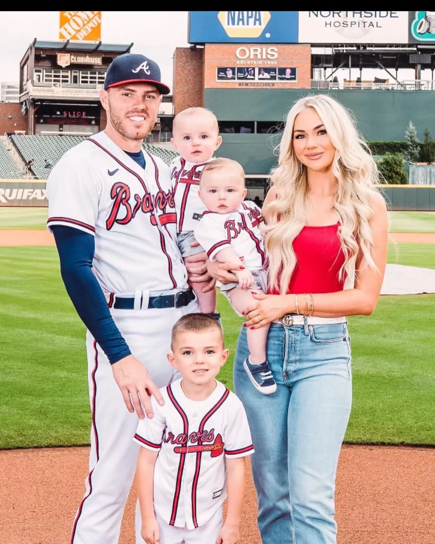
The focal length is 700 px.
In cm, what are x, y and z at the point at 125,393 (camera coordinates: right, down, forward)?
(-37, 49, 283)

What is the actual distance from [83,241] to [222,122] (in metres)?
52.6

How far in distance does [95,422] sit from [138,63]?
1.59 m

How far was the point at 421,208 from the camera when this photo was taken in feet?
132

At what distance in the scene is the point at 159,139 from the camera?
59812 mm

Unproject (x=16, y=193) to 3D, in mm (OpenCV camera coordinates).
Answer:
(-11173, -4351, 39000)

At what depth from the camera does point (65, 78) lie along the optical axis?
6738 cm

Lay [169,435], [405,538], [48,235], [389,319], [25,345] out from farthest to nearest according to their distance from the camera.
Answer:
[48,235]
[389,319]
[25,345]
[405,538]
[169,435]

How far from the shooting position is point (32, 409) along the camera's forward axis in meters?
6.29

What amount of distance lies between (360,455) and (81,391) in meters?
2.85

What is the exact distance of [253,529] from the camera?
4109 millimetres

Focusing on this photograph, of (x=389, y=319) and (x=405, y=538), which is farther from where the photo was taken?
(x=389, y=319)

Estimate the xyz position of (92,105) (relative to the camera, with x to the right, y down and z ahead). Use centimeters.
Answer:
(-1163, -1549, 6531)

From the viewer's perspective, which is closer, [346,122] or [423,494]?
[346,122]

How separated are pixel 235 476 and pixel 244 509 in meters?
1.72

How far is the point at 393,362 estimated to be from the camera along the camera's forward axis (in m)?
7.97

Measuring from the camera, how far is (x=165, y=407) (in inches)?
112

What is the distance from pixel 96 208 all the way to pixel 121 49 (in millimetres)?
67859

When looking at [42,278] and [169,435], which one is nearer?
[169,435]

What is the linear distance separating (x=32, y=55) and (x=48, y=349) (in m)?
64.5

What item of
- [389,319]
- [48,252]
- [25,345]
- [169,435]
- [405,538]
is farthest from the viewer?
[48,252]

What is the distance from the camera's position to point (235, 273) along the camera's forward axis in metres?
3.12

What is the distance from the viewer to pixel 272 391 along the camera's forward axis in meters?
3.00
